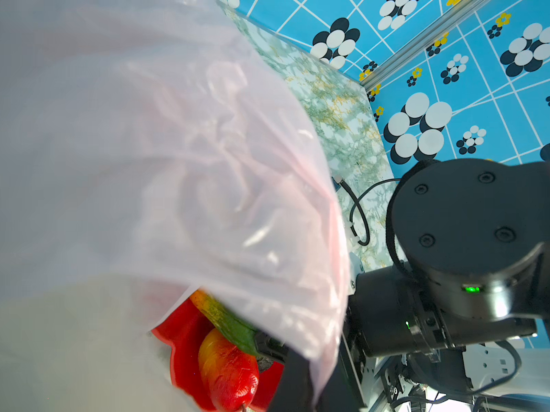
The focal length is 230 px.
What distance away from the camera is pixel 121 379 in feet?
0.79

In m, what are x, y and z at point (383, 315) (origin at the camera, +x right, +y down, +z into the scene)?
(0.074, 0.069, 0.151)

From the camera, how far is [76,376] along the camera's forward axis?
227 millimetres

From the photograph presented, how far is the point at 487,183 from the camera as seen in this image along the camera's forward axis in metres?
0.09

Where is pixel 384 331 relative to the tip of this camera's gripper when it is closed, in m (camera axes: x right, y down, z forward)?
(0.060, 0.033, 0.052)

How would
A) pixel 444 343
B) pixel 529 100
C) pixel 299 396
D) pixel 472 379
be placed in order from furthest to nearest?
pixel 529 100 → pixel 472 379 → pixel 444 343 → pixel 299 396

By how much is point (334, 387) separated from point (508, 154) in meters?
0.79

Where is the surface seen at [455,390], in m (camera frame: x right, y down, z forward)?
(0.300, 0.287, 0.358)

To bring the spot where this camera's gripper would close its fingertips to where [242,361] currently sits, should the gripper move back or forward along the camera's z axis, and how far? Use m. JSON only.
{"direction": "forward", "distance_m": 0.114}

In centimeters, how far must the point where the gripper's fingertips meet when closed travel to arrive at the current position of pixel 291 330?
0.7

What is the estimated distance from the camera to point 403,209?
0.342ft

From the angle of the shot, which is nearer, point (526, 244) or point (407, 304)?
point (526, 244)

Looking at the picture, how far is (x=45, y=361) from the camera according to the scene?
0.721 feet

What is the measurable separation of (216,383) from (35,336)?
147 millimetres

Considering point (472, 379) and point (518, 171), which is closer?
point (518, 171)

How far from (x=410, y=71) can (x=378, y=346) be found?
2.842ft

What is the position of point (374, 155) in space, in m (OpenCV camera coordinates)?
(0.320, -0.152, 0.692)

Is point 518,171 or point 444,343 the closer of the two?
point 518,171

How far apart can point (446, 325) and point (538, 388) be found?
0.32 m

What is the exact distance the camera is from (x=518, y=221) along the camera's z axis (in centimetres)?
7.3

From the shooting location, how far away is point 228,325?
225 millimetres

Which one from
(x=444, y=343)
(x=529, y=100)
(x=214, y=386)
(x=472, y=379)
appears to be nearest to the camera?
(x=444, y=343)

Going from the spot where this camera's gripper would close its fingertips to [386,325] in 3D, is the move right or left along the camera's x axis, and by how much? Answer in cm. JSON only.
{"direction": "right", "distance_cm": 6.1}

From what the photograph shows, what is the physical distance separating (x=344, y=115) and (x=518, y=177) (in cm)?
62.6

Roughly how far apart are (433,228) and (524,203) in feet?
0.10

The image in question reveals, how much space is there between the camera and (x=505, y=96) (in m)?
0.53

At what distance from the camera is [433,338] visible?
0.437ft
